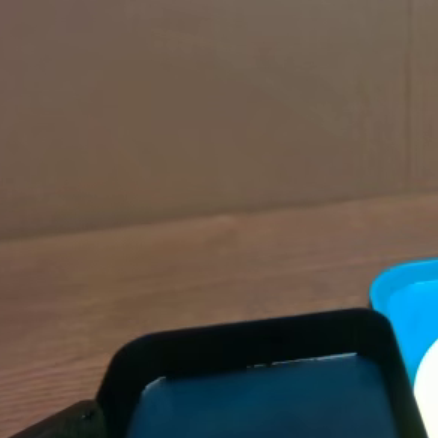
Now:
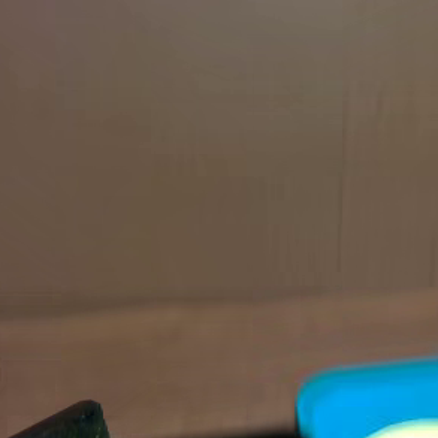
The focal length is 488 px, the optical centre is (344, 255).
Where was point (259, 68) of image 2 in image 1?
out of view
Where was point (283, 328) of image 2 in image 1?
[349, 226]
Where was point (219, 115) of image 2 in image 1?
out of view
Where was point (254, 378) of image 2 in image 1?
[320, 274]
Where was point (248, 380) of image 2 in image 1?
[314, 276]
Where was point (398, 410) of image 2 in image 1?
out of view
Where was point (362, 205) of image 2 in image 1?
[433, 85]
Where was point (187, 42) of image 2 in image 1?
out of view
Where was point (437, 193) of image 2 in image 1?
out of view
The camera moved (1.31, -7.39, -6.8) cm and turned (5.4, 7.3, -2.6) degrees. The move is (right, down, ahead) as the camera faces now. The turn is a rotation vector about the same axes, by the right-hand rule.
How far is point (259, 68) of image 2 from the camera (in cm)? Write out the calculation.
Same point in image 1: out of view, so can't triangulate
Depth by eye ≈ 56.6 cm
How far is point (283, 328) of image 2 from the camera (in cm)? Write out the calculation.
Same point in image 1: (349, 226)
Lens distortion: small
With the camera's turn undone = (349, 226) rotated by (-5.4, -7.3, 2.6) degrees = (287, 271)
Disparity in y = 271 - 328 = -57 px
Pixels from centre = 271 - 255 = 16 px
Depth = (focal length · move down - pixels from centre · move ahead) / disparity = (488 · (-7.39) - 16 · (-6.8)) / (-57) = (-3606.32 - (-108.8)) / (-57) = -3497.52 / (-57) = 61.4 cm
